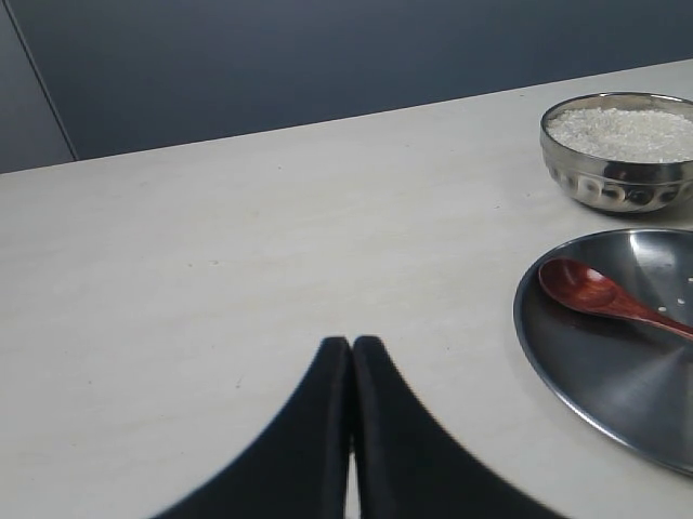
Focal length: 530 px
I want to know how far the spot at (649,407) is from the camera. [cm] 29.3 cm
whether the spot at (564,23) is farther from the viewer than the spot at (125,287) Yes
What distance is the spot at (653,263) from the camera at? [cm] 38.6 cm
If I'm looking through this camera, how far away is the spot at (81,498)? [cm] 28.6 cm
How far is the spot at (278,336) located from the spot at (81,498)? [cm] 14.5 cm
